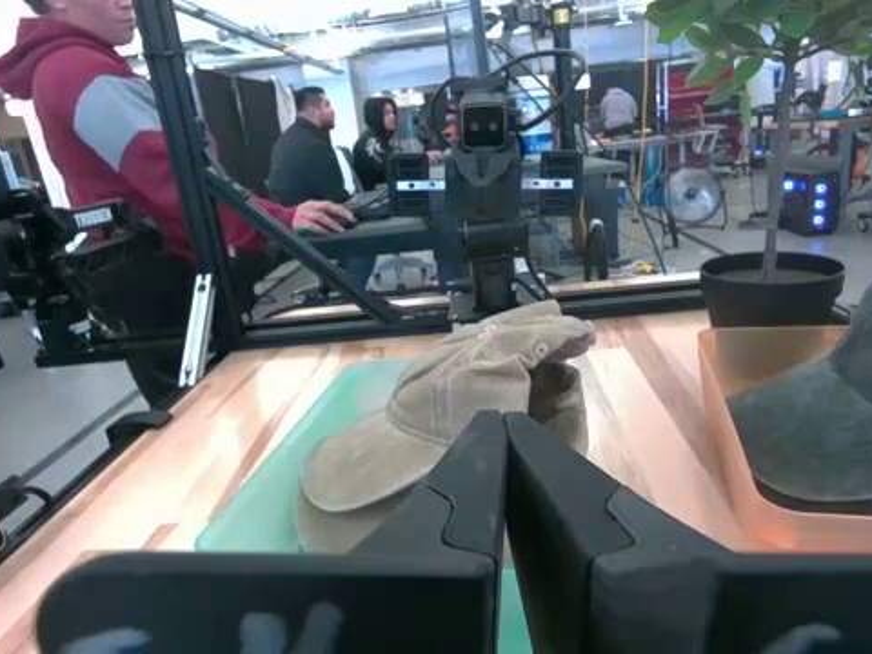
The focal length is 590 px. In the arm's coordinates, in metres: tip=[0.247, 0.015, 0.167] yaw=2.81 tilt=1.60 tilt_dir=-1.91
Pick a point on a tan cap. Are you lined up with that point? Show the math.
Tan cap: at (444, 409)
Going straight down, the gripper lands: below the picture
Gap right in the picture: about -0.017 m
Gap up in the picture: about 0.191 m
Picture right, in the arm's axes = (cos(yaw), sin(yaw)) = (cos(2.81), sin(2.81)) = (-0.946, 0.326)
Picture up, in the arm's axes = (-sin(yaw), cos(yaw)) = (-0.326, -0.946)
Move = gap right * picture right + gap up * picture up = -0.017 * (-0.946, 0.326) + 0.191 * (-0.326, -0.946) = (-0.046, -0.186) m
Target = tip + move = (0.247, 0.015) + (-0.046, -0.186) = (0.201, -0.171) m
Distance to move = sqrt((-0.046)^2 + (-0.186)^2) = 0.192 m
Lined up (within 0.02 m)? 0.192 >= 0.02, so no
